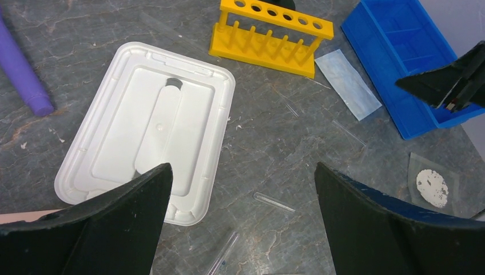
Q1. Reading this photo right to left, which comes first, the purple cylinder seen at (14, 64) or the white lid?
(1) the white lid
(2) the purple cylinder
A1. 1

Q2. Dragging the white lid to the right in the image: away from the centre or toward the centre?
(1) toward the centre
(2) away from the centre
A2. 1

